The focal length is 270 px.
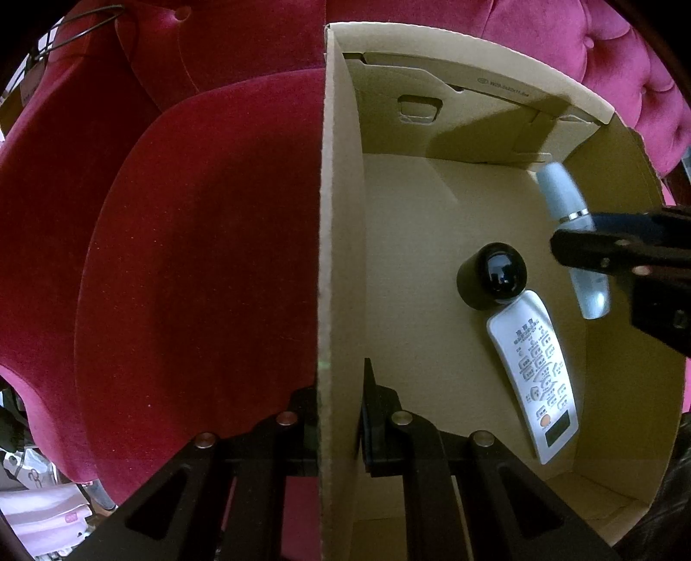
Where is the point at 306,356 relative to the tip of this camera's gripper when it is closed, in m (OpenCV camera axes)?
(-0.020, 0.001, 0.027)

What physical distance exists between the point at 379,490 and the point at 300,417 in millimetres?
113

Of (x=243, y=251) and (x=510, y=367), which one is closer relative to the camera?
(x=510, y=367)

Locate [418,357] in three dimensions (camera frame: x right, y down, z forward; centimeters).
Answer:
(4.8, 3.7, 15.5)

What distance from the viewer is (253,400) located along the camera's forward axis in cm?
15.3

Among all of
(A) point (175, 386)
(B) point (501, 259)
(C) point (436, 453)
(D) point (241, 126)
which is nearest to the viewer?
(C) point (436, 453)

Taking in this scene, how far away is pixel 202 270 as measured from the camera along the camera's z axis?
175 millimetres

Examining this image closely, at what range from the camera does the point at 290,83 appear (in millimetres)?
228

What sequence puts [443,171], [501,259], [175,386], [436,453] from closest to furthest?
[436,453]
[501,259]
[175,386]
[443,171]

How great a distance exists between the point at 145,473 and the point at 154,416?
6.1 centimetres

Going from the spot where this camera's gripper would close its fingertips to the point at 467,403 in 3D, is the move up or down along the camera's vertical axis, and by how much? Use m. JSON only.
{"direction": "down", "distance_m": 0.034}

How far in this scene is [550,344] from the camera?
13.1cm

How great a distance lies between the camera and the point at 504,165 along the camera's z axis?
17.8 centimetres

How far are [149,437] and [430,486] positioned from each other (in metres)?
0.21

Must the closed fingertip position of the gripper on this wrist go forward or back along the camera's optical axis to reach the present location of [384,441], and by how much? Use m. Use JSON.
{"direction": "back", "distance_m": 0.058}

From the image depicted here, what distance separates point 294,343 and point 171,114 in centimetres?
34.2

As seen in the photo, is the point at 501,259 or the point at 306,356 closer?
the point at 501,259

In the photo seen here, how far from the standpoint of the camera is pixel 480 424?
144 millimetres

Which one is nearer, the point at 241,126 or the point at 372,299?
the point at 372,299

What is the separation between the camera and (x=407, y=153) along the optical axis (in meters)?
0.18

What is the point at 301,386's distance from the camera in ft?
0.51

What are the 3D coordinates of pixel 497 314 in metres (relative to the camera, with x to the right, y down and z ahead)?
(0.095, 0.011, 0.140)

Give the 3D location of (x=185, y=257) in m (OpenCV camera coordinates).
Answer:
(-0.120, -0.031, 0.179)

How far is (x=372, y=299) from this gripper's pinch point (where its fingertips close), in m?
0.05

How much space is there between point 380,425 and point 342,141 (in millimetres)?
93

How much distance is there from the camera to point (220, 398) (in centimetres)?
15.4

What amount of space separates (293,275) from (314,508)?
0.523 ft
